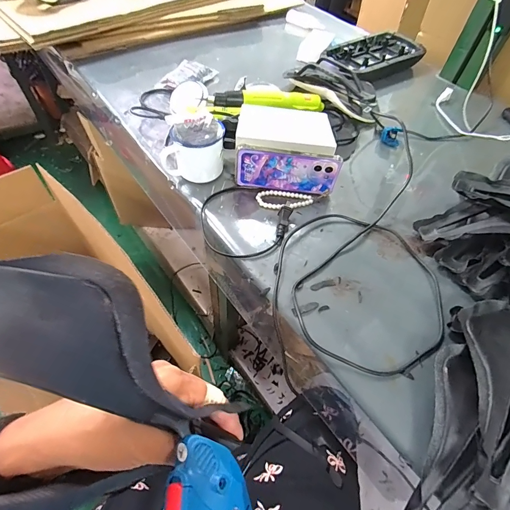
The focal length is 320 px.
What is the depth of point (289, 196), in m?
0.537
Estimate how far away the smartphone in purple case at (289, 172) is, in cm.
52.6
